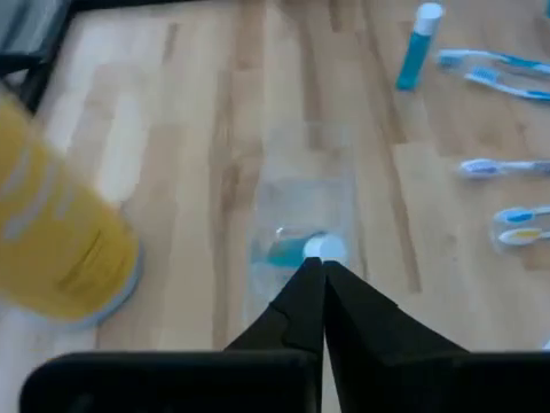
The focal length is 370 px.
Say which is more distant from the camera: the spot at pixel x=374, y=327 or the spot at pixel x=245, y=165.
spot at pixel x=245, y=165
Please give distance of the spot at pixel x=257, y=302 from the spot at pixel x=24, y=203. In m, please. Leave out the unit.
0.20
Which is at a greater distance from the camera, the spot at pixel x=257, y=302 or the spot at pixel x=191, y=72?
spot at pixel x=191, y=72
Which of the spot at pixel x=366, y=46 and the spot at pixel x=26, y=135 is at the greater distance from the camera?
spot at pixel x=366, y=46
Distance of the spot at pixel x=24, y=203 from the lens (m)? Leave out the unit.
0.20
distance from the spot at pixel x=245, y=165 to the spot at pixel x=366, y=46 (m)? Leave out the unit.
0.26
